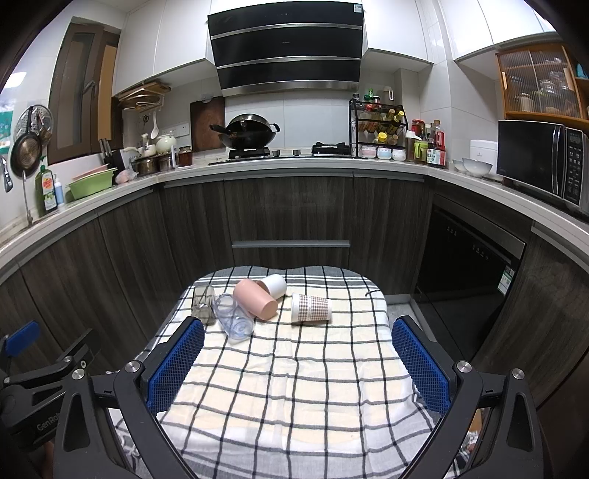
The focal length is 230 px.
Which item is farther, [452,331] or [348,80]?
[348,80]

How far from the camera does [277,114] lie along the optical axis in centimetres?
132.1

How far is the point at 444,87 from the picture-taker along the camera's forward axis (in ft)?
2.60

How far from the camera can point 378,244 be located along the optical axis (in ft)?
3.56

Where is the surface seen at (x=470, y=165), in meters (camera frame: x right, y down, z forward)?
(0.738, -0.374, 0.710)

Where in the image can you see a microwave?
(538, 162)

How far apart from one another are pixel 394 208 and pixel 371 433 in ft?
3.13

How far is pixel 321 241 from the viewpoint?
3.607 feet

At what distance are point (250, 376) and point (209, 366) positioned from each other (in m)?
0.09

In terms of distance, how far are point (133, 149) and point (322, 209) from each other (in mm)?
1368

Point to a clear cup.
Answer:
[236,320]

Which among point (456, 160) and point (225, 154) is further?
point (225, 154)

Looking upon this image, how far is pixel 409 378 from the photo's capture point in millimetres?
357

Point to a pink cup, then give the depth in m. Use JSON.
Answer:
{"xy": [256, 304], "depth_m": 0.526}

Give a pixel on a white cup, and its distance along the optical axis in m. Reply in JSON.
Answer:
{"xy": [274, 286], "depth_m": 0.592}

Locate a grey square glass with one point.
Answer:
(203, 304)

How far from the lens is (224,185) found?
0.99 m

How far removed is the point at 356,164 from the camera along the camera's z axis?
0.91 meters

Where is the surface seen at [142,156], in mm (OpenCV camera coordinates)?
(-1116, -689, 1238)

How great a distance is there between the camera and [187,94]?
3.959 feet

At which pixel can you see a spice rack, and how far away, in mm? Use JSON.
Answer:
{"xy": [379, 133], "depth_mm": 1143}

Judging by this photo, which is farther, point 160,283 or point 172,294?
point 172,294

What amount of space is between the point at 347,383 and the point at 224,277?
0.52m
